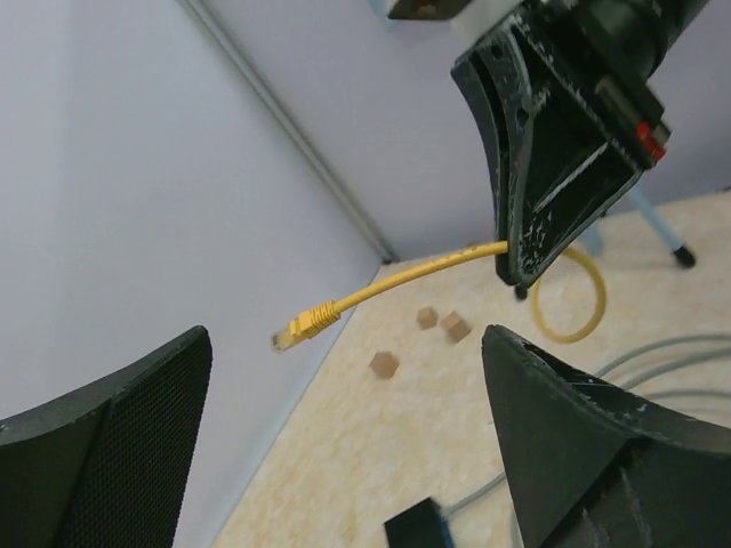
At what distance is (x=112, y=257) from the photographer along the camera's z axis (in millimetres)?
737

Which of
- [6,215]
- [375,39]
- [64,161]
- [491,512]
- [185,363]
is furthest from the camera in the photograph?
[375,39]

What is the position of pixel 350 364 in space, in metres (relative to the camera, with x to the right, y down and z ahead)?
(-0.029, 0.164, 0.894)

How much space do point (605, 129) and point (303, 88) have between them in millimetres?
791

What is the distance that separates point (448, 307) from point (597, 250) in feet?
0.813

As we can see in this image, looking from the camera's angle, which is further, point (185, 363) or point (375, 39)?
point (375, 39)

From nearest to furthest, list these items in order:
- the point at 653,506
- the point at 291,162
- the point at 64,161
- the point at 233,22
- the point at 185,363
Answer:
the point at 653,506, the point at 185,363, the point at 64,161, the point at 233,22, the point at 291,162

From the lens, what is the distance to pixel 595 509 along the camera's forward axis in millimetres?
84

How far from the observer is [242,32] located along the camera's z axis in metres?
0.904

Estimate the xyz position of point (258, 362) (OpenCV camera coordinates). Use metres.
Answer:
(-0.194, 0.160, 0.888)

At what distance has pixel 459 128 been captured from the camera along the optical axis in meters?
0.853

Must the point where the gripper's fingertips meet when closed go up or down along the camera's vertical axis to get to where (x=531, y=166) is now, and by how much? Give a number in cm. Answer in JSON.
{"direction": "up", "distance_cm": 7.1}

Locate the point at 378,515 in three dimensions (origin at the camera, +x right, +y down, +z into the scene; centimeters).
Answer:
(1.6, 29.8, 60.8)

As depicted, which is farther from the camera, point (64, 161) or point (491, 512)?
point (64, 161)

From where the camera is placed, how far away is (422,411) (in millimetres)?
697

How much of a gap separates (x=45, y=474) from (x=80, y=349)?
0.724 metres

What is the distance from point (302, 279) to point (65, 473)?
0.923 meters

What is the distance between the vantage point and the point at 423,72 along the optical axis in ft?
2.655

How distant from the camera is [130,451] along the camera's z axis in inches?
3.56

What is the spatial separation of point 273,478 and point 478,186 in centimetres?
62.2

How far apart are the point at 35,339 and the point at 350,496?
47.5cm

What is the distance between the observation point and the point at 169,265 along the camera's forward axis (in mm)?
797

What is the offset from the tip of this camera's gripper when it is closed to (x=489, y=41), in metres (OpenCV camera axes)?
(0.063, -0.128, 0.082)

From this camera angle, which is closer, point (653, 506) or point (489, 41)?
point (653, 506)

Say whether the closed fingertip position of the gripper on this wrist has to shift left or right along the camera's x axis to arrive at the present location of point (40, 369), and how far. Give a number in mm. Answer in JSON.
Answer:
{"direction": "left", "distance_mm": 435}

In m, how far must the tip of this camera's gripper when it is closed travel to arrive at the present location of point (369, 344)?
0.763

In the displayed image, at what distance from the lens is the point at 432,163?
0.934 meters
